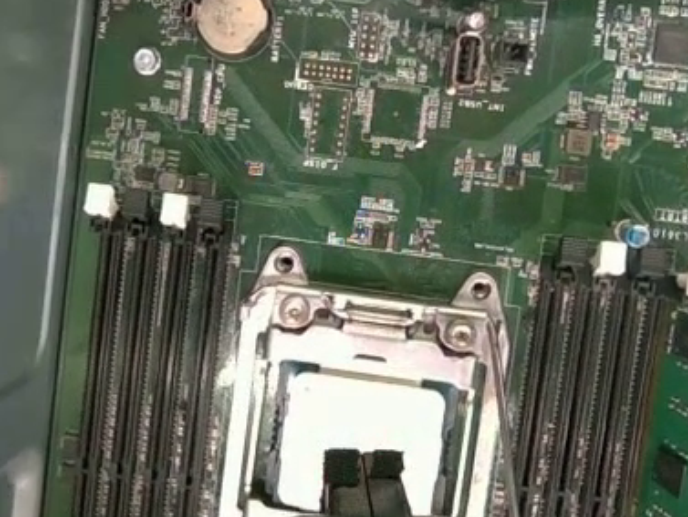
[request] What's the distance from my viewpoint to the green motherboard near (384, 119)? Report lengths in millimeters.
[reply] Roughly 202 mm.
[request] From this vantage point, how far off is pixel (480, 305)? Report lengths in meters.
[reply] Roughly 0.206 m.
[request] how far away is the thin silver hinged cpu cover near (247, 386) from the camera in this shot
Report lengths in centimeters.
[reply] Roughly 20.9 cm.
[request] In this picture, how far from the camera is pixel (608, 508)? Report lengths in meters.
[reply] Roughly 0.210 m.
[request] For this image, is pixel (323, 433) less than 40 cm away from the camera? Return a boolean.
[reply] True
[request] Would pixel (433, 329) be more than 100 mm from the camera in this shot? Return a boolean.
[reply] True
